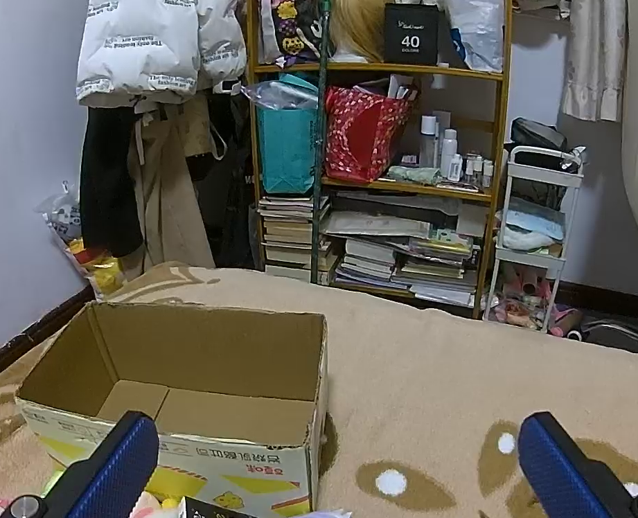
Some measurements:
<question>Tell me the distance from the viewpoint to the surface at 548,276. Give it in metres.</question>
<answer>~1.33m</answer>
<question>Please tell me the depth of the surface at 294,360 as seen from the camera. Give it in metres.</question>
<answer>~0.40m</answer>
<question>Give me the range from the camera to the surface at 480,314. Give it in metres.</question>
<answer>~1.21m</answer>
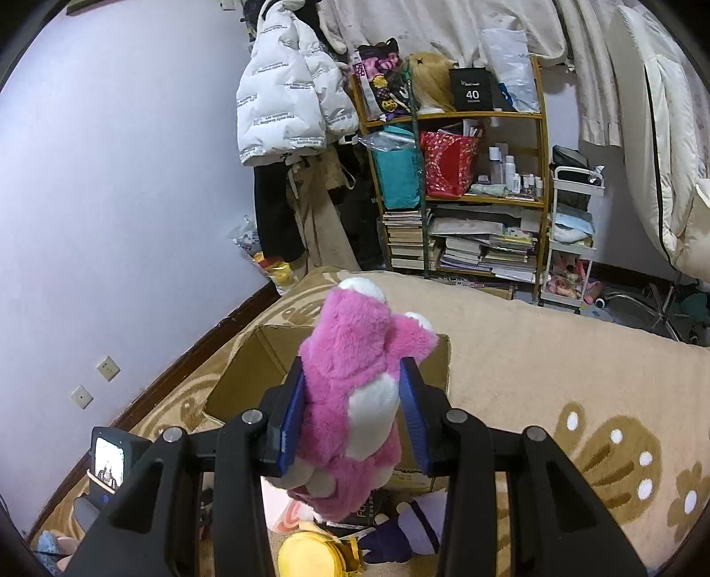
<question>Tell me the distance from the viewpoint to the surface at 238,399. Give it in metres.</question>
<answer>~0.31m</answer>
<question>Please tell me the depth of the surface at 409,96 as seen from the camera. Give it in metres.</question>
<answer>~0.82m</answer>
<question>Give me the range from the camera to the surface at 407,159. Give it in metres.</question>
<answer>~0.90m</answer>
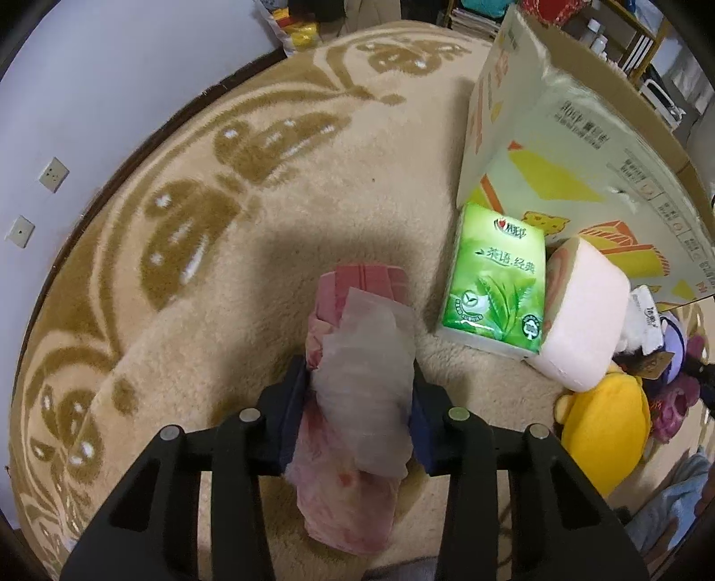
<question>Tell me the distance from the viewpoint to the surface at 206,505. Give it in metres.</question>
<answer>~0.11m</answer>
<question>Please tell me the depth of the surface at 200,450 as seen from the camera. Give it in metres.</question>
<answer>~0.06m</answer>
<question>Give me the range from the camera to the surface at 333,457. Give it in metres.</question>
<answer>~0.09m</answer>
